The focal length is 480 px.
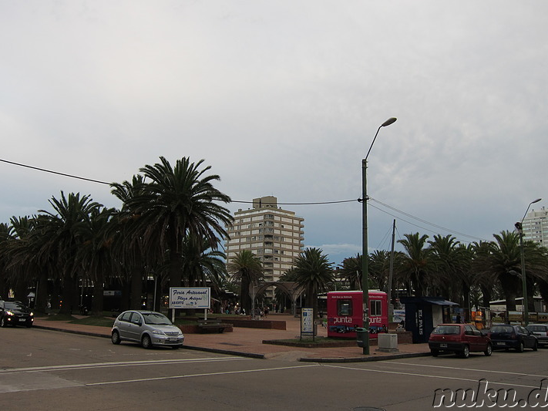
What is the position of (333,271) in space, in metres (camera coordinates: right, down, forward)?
(8.07, 8.94, 65.38)

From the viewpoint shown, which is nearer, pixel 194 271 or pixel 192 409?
pixel 192 409

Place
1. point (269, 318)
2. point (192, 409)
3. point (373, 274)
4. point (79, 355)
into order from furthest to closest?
point (373, 274) > point (269, 318) > point (79, 355) > point (192, 409)

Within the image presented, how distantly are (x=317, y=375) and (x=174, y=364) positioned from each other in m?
4.88

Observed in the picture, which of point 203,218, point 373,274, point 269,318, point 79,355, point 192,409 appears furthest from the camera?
point 373,274

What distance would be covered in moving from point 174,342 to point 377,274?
5659 centimetres

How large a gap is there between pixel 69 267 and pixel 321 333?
2350 cm

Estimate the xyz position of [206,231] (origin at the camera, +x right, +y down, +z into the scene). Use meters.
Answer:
(-4.82, 1.87, 33.84)

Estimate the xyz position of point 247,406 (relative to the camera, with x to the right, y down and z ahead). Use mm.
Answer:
(-507, 3773, 8959)

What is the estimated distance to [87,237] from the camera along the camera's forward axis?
137 feet

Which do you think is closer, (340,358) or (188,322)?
(340,358)

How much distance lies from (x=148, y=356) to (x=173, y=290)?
43.3ft

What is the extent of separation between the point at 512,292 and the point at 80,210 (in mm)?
41388

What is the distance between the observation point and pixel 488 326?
46.2 metres

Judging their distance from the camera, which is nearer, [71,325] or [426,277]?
[71,325]

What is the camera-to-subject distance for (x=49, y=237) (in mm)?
42660

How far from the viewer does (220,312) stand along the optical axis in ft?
232

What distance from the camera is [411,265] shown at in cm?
4929

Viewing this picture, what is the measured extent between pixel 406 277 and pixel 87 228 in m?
31.7

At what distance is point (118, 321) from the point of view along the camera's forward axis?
72.2 ft

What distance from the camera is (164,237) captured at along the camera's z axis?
32.9 metres

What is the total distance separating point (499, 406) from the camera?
9655 mm

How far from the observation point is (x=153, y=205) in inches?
1307
